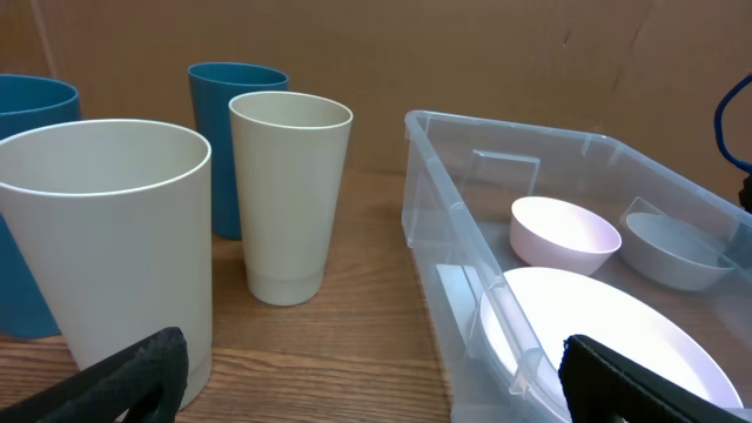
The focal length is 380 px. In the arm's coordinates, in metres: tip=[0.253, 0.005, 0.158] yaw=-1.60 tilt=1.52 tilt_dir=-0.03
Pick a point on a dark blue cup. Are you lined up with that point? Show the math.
Dark blue cup: at (25, 319)
Spot straight below the gripper: below the picture
Offset right in the picture: about -0.221 m
Offset up in the picture: about 0.123 m
Picture right, in the arm's axes = (cos(yaw), sin(yaw)) = (cos(-1.60), sin(-1.60)) = (-0.029, -1.000)
Picture up, in the arm's axes = (-sin(yaw), cos(yaw)) = (1.000, -0.029)
Move = offset right * picture right + offset up * picture up = -0.221 * (-0.029, -1.000) + 0.123 * (1.000, -0.029) = (0.129, 0.217) m
Target = tip + move = (0.253, 0.005) + (0.129, 0.217) = (0.382, 0.222) m
Distance to move = sqrt(0.129^2 + 0.217^2) = 0.252 m
Lined up (within 0.02 m)? 0.252 >= 0.02, so no
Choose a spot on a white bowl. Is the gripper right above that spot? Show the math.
White bowl: at (576, 229)
Spot straight below the gripper: below the picture
Offset right in the picture: about 0.267 m
Offset up in the picture: about 0.335 m
Picture right, in the arm's axes = (cos(yaw), sin(yaw)) = (cos(-1.60), sin(-1.60)) = (-0.029, -1.000)
Picture up, in the arm's axes = (-sin(yaw), cos(yaw)) = (1.000, -0.029)
Move = offset right * picture right + offset up * picture up = 0.267 * (-0.029, -1.000) + 0.335 * (1.000, -0.029) = (0.327, -0.277) m
Target = tip + move = (0.253, 0.005) + (0.327, -0.277) = (0.580, -0.272) m
Distance to move = sqrt(0.327^2 + (-0.277)^2) = 0.429 m
Lined up (within 0.02 m)? 0.429 >= 0.02, so no
